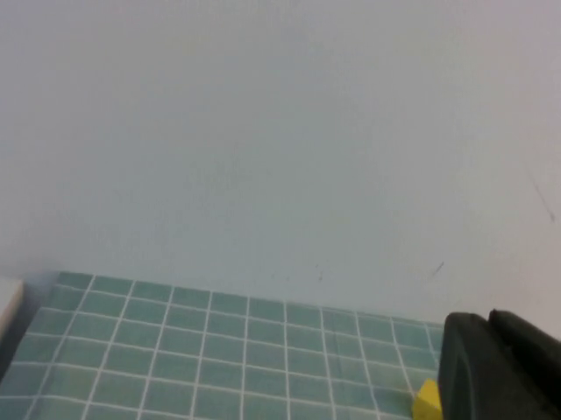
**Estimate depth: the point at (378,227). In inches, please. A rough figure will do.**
25 inches

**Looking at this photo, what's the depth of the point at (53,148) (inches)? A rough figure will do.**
22 inches

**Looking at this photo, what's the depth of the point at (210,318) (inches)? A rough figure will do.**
25 inches

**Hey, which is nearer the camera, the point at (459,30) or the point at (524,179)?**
the point at (459,30)

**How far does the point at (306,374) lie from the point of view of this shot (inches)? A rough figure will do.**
23 inches

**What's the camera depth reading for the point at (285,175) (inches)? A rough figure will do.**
24 inches

